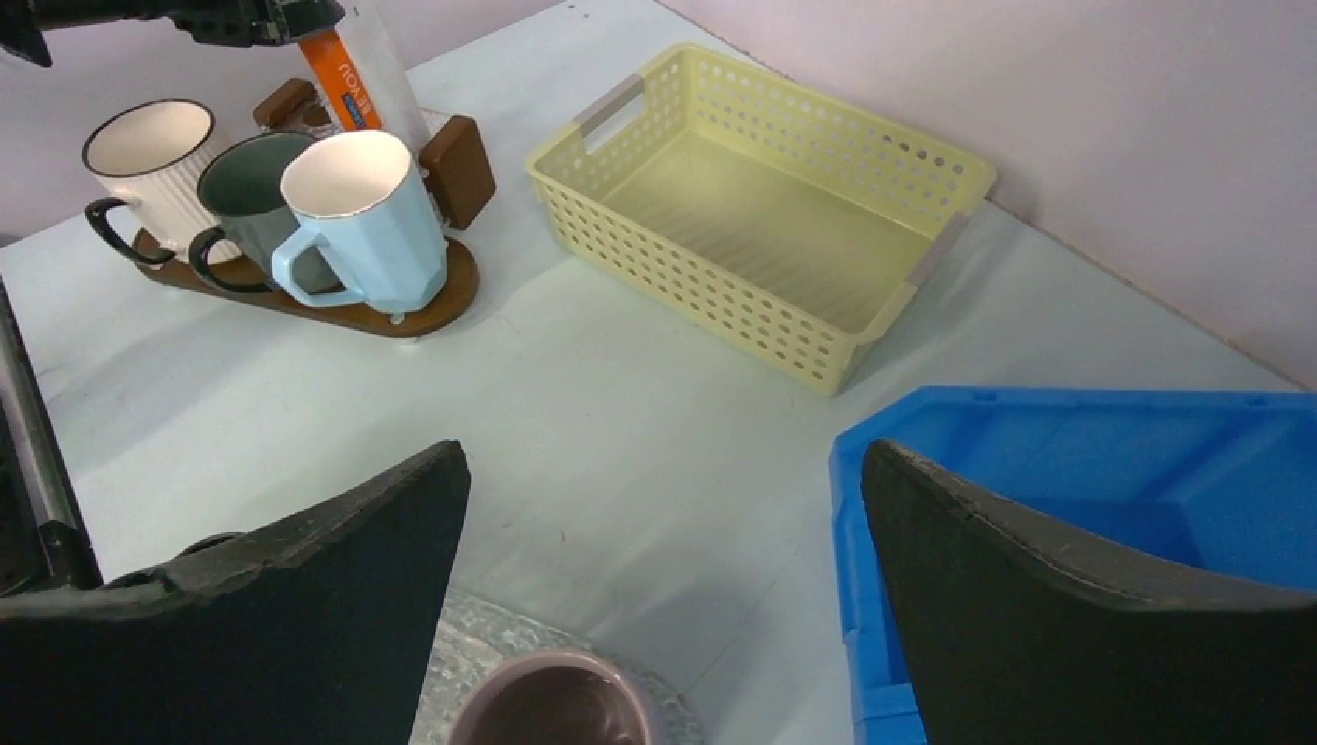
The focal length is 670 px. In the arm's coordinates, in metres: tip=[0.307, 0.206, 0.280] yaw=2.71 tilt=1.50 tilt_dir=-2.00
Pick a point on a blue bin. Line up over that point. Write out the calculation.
Blue bin: at (1173, 469)
Spot straight below the gripper: (694, 687)
Gap right in the image ≈ 0.284 m
Gap up in the image ≈ 0.106 m
Image right, in the arm's axes = (cos(yaw), sin(yaw)) = (cos(2.71), sin(2.71)) = (-0.908, 0.418)
Image up, in the arm's axes = (-sin(yaw), cos(yaw)) = (-0.418, -0.908)
Move = gap right · image right + gap up · image up = 0.284 · (-0.908, 0.418) + 0.106 · (-0.418, -0.908) = (-0.302, 0.022) m
Goal = tip + move = (0.307, 0.206) + (-0.302, 0.022) = (0.005, 0.228) m
Distance to move = √((-0.302)² + 0.022²) = 0.303 m
Already lined up (within 0.02 m)? 0.303 ≥ 0.02, so no
